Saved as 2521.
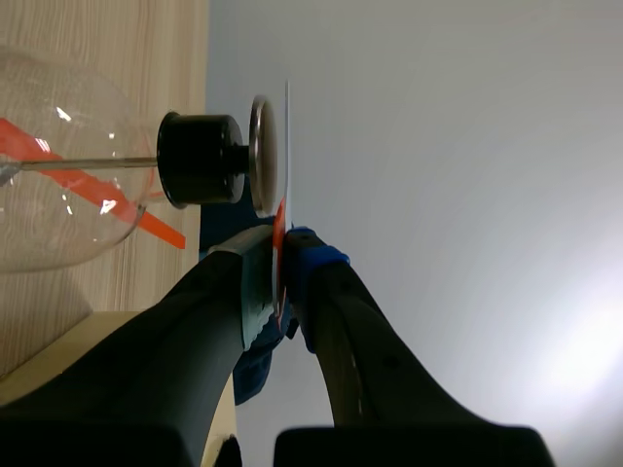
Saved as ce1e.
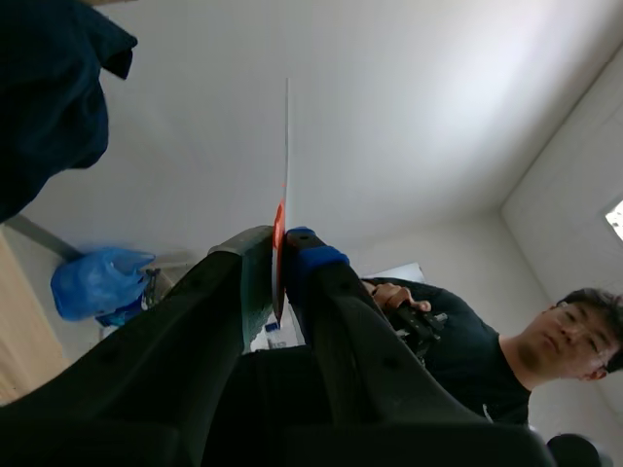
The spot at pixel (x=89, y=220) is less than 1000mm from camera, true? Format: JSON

{"value": false}

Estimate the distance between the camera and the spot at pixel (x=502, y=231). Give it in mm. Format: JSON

{"value_mm": 2653}

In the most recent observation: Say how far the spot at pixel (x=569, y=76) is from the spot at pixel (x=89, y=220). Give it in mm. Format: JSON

{"value_mm": 2135}

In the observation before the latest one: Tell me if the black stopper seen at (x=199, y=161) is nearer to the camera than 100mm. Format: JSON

{"value": false}

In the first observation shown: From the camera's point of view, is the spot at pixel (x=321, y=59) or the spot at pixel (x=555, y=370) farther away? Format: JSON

{"value": "spot at pixel (x=555, y=370)"}

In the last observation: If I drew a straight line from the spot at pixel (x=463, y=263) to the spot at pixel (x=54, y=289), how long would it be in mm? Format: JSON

{"value_mm": 2331}

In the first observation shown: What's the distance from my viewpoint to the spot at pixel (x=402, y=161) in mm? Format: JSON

{"value_mm": 1067}

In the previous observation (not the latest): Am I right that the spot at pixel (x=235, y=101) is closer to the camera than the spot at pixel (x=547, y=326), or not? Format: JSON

{"value": true}

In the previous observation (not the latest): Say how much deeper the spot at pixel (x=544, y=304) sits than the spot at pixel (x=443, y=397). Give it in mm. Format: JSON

{"value_mm": 1289}

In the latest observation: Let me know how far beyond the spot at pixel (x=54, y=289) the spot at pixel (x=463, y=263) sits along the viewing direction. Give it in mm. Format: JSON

{"value_mm": 923}

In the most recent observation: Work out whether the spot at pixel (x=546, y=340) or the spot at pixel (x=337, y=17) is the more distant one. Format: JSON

{"value": "spot at pixel (x=337, y=17)"}

